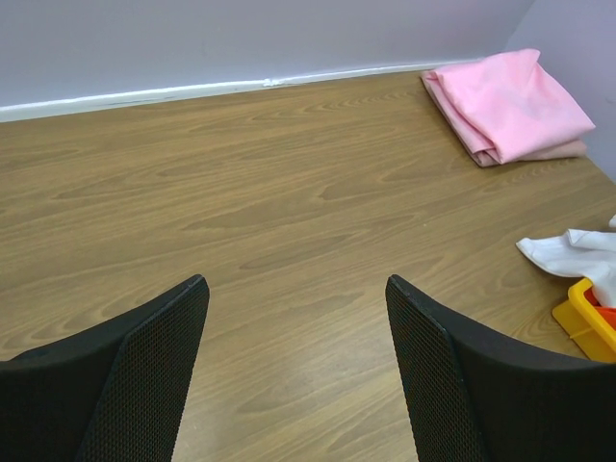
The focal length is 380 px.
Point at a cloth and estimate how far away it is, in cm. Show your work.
Position in the image: (510, 113)
Endpoints: (480, 61), (544, 157)
Apparent size = √((544 - 480)² + (157 - 61)²) = 115 px
Actual size ≈ 20.9 cm
Distance from the camera = focal length · actual size / apparent size = 380 · 20.9 / 115 = 69.1 cm
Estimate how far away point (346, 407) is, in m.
0.39
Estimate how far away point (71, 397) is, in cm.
6.6
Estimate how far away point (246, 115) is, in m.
0.59
